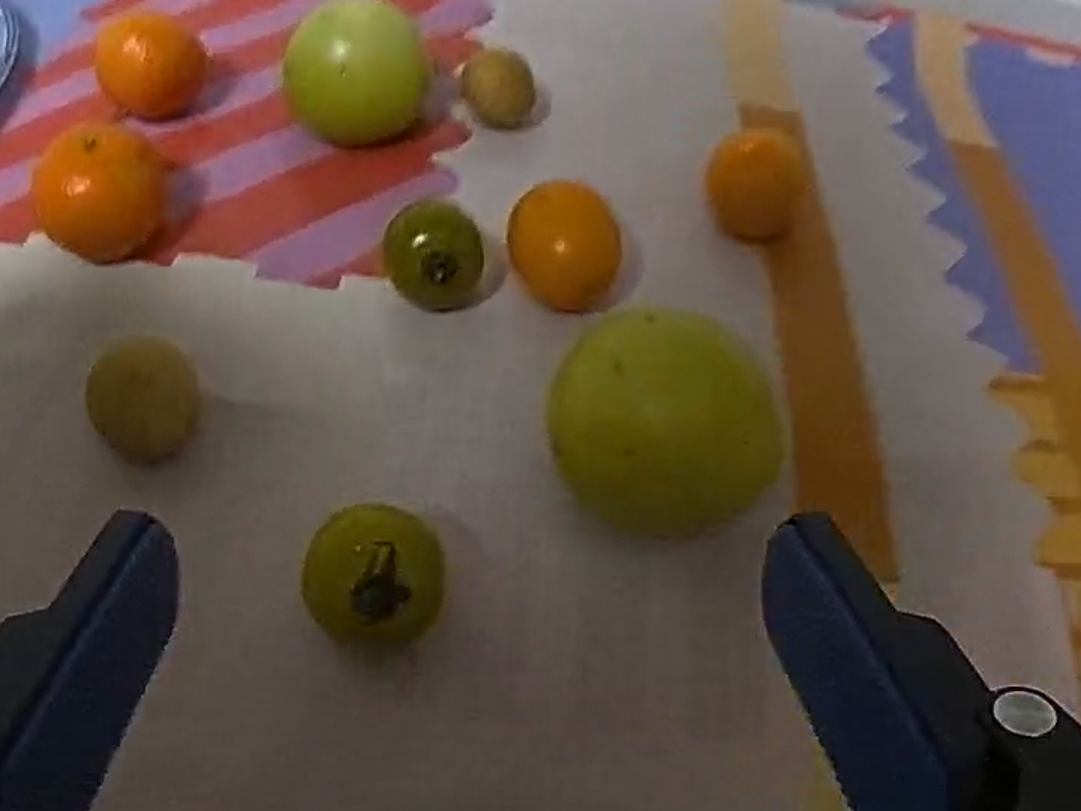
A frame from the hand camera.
Input: Which is wider when you consider the real objects, the big green fruit at [660, 409] or the green tomato at [435, 254]?
(A) the green tomato
(B) the big green fruit
Output: (B) the big green fruit
Input: If the green tomato at [435, 254] is your reference, is the big green fruit at [660, 409] up or down in this image?
(A) up
(B) down
Output: (B) down
Input: The green tomato at [435, 254] is the target. Which way does the big green fruit at [660, 409] have to move in the image to reach it, right or left?
(A) right
(B) left
Output: (B) left
